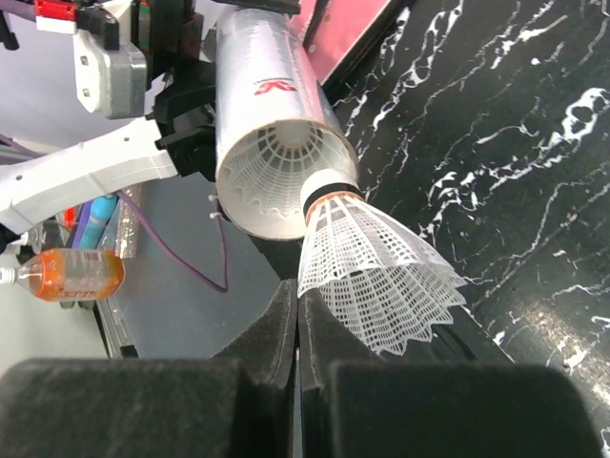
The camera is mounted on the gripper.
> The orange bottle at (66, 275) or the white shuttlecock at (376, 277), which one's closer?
the white shuttlecock
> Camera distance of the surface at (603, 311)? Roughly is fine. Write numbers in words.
thirty centimetres
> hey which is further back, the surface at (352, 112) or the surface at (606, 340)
the surface at (352, 112)
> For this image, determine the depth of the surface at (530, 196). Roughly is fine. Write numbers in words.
thirty-four centimetres
